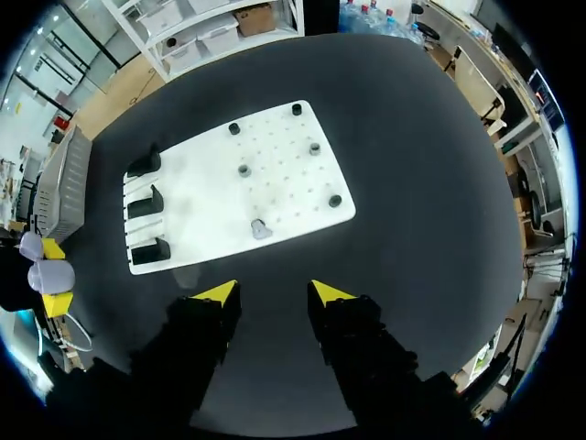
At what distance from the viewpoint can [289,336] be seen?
0.583 feet

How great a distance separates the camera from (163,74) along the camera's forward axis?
3.331 feet

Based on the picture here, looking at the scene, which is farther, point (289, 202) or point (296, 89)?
point (296, 89)

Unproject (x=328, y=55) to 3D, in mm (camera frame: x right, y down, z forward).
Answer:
(80, -270, 241)

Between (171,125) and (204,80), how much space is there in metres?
0.100

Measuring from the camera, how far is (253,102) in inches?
9.14

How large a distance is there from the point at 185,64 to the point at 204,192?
61.35 inches

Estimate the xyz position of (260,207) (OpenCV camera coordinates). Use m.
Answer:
(-0.021, -0.007, 0.200)

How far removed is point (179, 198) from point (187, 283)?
10.2 centimetres

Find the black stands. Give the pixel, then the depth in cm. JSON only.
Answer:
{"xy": [151, 250], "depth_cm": 18.3}

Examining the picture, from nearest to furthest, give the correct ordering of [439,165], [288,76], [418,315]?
1. [418,315]
2. [439,165]
3. [288,76]

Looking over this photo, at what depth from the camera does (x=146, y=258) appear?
0.594ft

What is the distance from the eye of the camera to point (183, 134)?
0.773 ft

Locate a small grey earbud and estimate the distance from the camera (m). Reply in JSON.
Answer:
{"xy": [261, 230], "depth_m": 0.189}

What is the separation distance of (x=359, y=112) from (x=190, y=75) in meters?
0.303

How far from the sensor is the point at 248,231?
0.645 ft

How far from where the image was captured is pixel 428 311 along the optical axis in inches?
6.40

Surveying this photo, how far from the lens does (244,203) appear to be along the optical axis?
7.97 inches
